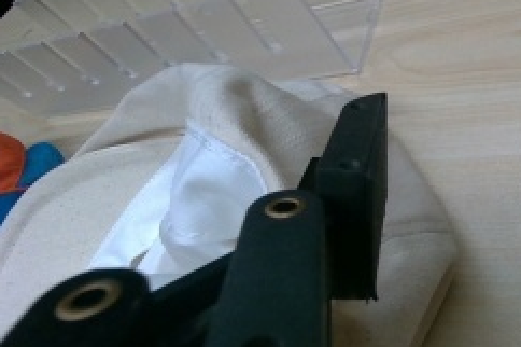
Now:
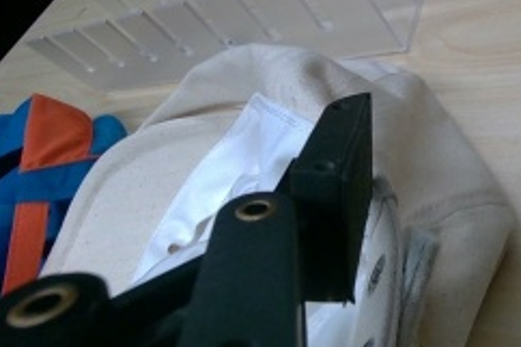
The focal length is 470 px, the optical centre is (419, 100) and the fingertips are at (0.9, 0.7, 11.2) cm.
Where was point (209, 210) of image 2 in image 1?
[145, 243]
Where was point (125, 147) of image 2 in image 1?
[56, 178]
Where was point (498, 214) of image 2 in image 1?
[437, 242]
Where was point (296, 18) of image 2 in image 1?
[242, 40]
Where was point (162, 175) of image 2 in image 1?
[96, 207]
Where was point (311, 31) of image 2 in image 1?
[258, 53]
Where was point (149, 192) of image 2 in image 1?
[81, 226]
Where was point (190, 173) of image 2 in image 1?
[127, 204]
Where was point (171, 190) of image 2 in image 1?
[106, 223]
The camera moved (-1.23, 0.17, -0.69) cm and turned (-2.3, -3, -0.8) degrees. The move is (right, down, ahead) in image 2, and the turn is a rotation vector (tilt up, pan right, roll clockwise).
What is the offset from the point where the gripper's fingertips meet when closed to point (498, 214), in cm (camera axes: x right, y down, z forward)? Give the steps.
Same point in image 1: (437, 242)
Lens distortion: small
Without the rotation = (437, 242) rotated by (2.3, 3, 0.8) degrees = (460, 222)
Disparity in x = 460 - 498 = -38 px
Pixels from centre = 460 - 419 = 41 px
Depth = (focal length * move right - pixels from centre * move ahead) / disparity = (470 * (-1.23) - 41 * (-0.69)) / (-38) = (-578.1 - (-28.29)) / (-38) = -549.81 / (-38) = 14.5 cm
Right of the camera = (x - centre x) * depth / focal length = (498 - 419) * 14.5 / 470 = 2.4 cm
Down from the camera = (y - centre y) * depth / focal length = (214 - 100) * 14.5 / 470 = 3.5 cm
Offset = (right, down, depth) - fingertips = (2.4, 3.5, 14.5) - (0.9, 0.7, 11.2) = (1.5, 2.8, 3.3) cm
Between the fingers? no
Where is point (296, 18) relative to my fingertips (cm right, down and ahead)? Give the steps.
Same point in image 1: (242, 40)
Lens distortion: small
Without the rotation = (242, 40) rotated by (2.3, 3, 0.8) degrees = (270, 20)
Disparity in x = 270 - 296 = -26 px
Pixels from centre = 270 - 419 = -149 px
Depth = (focal length * move right - pixels from centre * move ahead) / disparity = (470 * (-1.23) - (-149) * (-0.69)) / (-26) = (-578.1 - 102.81) / (-26) = -680.91 / (-26) = 26.2 cm
Right of the camera = (x - centre x) * depth / focal length = (296 - 419) * 26.2 / 470 = -6.9 cm
Down from the camera = (y - centre y) * depth / focal length = (18 - 100) * 26.2 / 470 = -4.6 cm
Offset = (right, down, depth) - fingertips = (-6.9, -4.6, 26.2) - (0.9, 0.7, 11.2) = (-7.8, -5.3, 15.0) cm
Between the fingers? no
